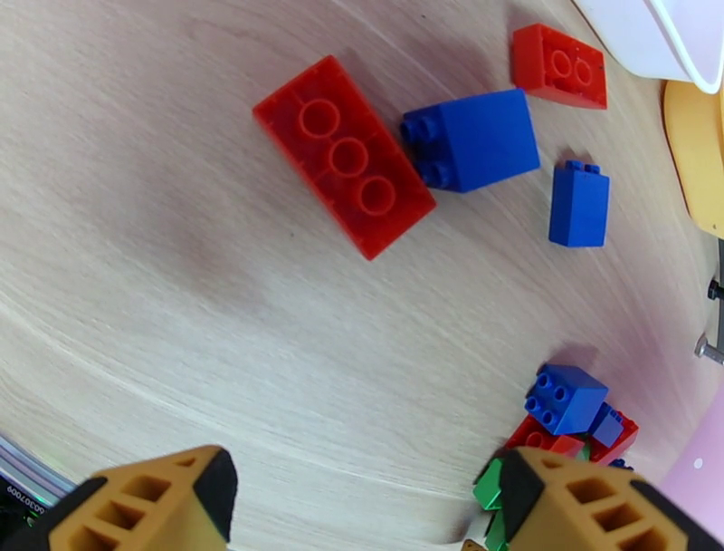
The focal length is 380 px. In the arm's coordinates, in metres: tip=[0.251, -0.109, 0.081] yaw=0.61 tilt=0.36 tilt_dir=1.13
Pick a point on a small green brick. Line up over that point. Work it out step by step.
Small green brick: pixel (486, 490)
Spot straight below the gripper: (314, 347)
Error right in the image ≈ 0.099 m
Error up in the image ≈ -0.115 m
Image right, in the arm's axes = (cos(yaw), sin(yaw)) = (cos(0.61), sin(0.61)) = (0.820, 0.573)
Image up, in the arm's axes = (-sin(yaw), cos(yaw)) = (-0.573, 0.820)
Move = error right · image right + error up · image up = 0.099 · (0.820, 0.573) + (-0.115) · (-0.573, 0.820) = (0.147, -0.038) m
Target = tip + move = (0.251, -0.109) + (0.147, -0.038) = (0.398, -0.147) m
Distance to move = √(0.147² + (-0.038)²) = 0.152 m
Lined up before moving (within 0.02 m)? 0.152 ≥ 0.02, so no
